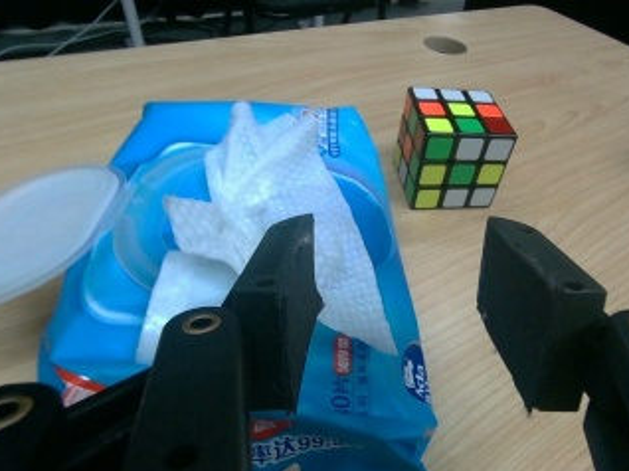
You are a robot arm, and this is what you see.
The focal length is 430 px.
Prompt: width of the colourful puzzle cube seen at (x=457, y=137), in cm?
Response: 7.0

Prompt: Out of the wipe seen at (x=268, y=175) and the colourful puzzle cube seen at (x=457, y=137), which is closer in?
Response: wipe

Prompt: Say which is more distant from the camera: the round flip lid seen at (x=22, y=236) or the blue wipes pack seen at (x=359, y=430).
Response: round flip lid

